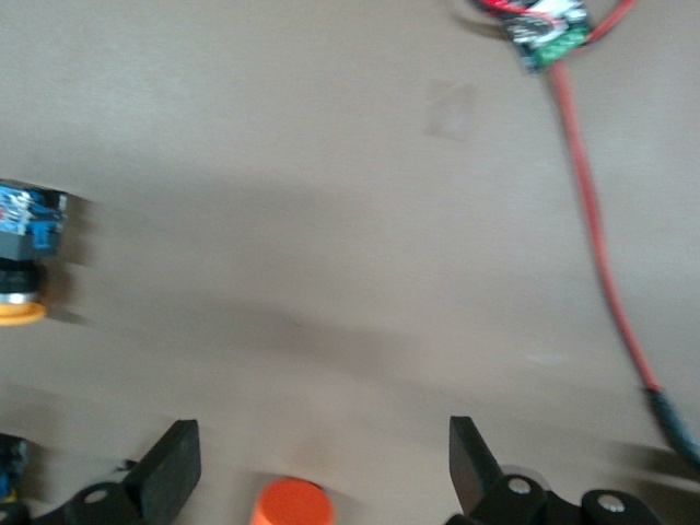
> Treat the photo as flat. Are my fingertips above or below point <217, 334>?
In the photo, the fingertips are below point <217, 334>.
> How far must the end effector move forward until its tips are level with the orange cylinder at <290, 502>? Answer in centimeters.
Looks like 8 centimeters.
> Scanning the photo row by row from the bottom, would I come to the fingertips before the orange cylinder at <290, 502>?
No.
